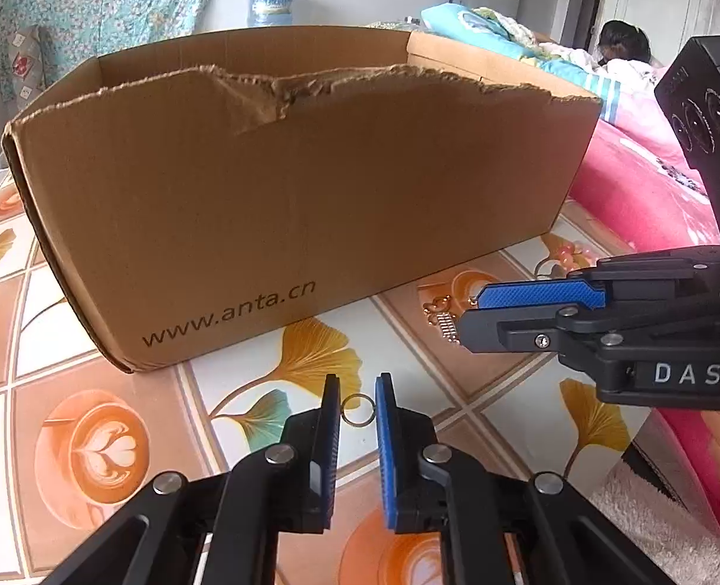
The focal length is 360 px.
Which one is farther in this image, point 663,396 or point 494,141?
point 494,141

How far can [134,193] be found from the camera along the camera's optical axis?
85mm

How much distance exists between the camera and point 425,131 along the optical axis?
4.87 inches

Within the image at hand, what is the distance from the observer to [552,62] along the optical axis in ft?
1.952

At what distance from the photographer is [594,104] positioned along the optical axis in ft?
0.560

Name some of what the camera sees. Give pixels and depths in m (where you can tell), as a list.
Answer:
- brown cardboard box [296,204]: 0.119 m
- person [621,41]: 0.839 m
- table [79,452]: 0.101 m
- thin metal ring [357,409]
- pink bed [634,193]: 0.298 m

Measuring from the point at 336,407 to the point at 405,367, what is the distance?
0.188ft

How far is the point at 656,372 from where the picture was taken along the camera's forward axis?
62 mm

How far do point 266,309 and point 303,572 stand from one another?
102 mm

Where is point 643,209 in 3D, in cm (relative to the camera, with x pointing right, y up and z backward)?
(29.6, 8.8, -28.8)

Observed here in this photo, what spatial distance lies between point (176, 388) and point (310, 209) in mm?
89

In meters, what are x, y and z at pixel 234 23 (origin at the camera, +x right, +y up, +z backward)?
(-0.712, 1.538, -1.572)

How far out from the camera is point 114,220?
8.6 cm

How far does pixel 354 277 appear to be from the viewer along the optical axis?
16.3 cm

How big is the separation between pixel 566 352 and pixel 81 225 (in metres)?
0.151

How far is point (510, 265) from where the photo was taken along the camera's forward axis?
0.214 m

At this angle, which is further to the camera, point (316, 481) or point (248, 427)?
point (248, 427)

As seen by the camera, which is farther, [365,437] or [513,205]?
[513,205]
